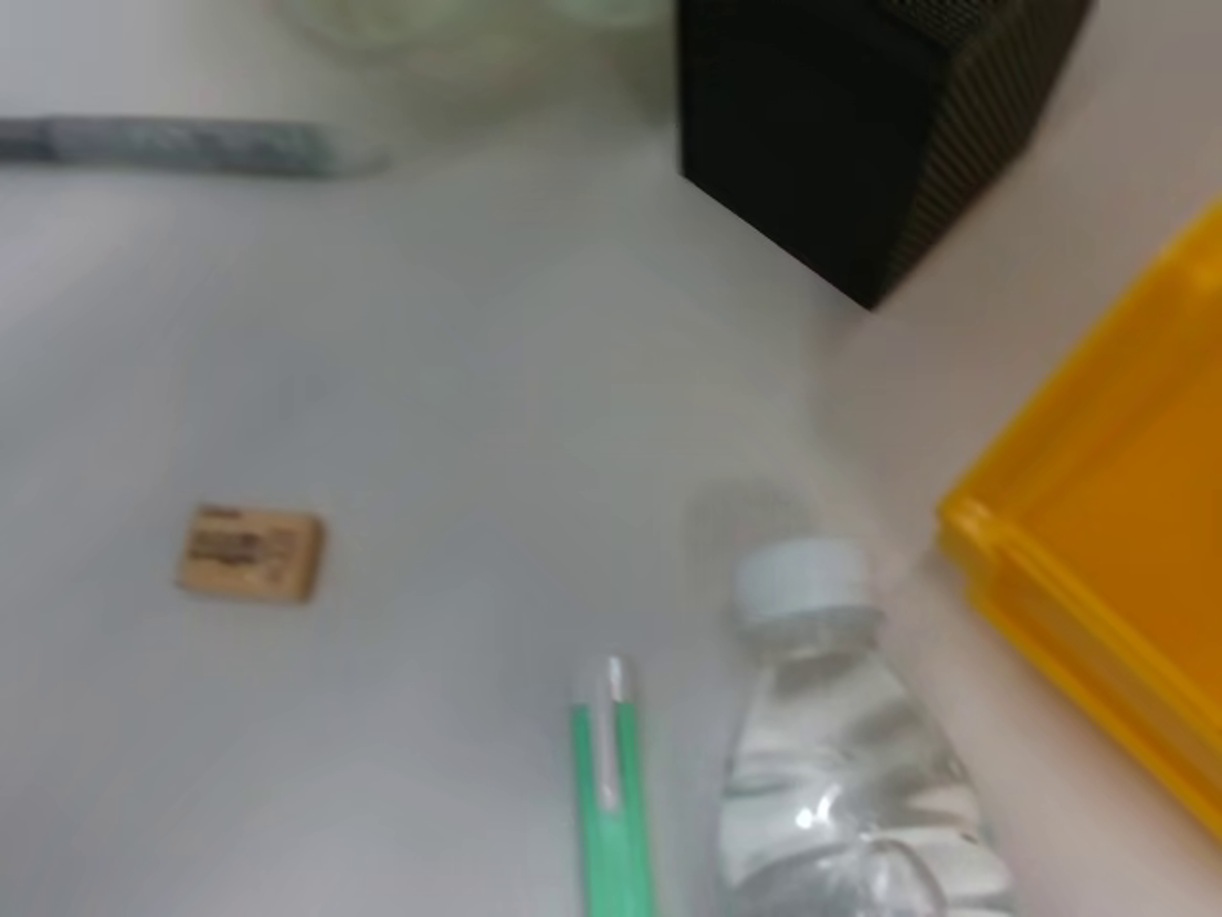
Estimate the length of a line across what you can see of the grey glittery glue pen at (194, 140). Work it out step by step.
Actual size ~ 1.5 cm
Endpoints: (193, 171), (195, 120)
Apparent size = sqrt((195 - 193)**2 + (171 - 120)**2) = 51 px
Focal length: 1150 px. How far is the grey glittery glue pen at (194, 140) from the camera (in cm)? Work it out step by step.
Depth = focal length * actual size / apparent size = 1150 * 1.5 / 51 = 33.8 cm
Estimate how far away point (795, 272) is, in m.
0.322
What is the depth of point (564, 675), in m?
0.288
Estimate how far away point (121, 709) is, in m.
0.293
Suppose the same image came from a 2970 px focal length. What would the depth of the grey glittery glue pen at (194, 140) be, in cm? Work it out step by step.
Depth = focal length * actual size / apparent size = 2970 * 1.5 / 51 = 87.4 cm
